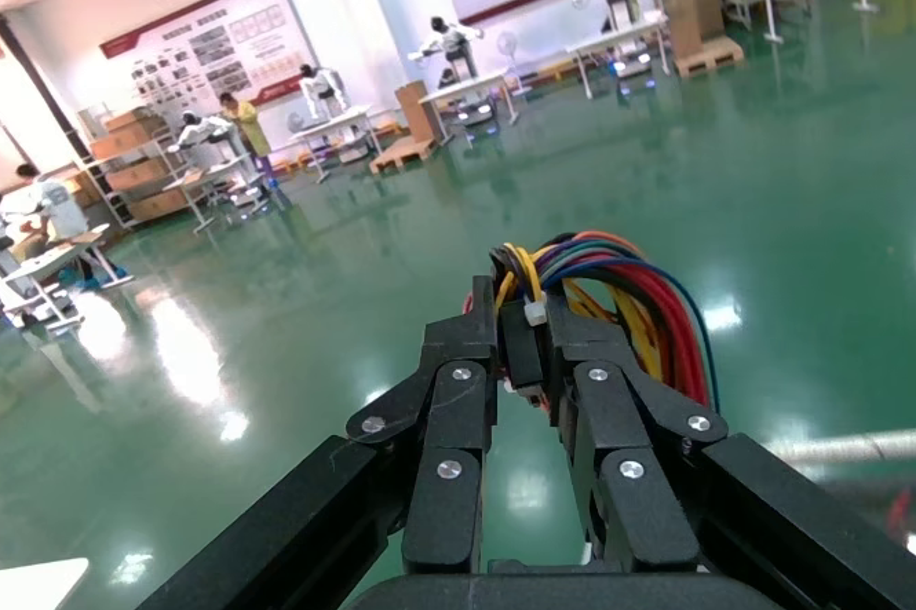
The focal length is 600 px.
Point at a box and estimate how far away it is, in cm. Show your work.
Position in the image: (130, 138)
Edges: (94, 155), (163, 120)
Apparent size = √((163 - 94)² + (155 - 120)²) = 77 px
Physical size ≈ 125.0 cm
Depth = focal length × physical size / apparent size = 600 × 125.0 / 77 = 974.0 cm
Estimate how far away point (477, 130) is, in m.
8.747
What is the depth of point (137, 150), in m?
9.205
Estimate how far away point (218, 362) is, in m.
4.404
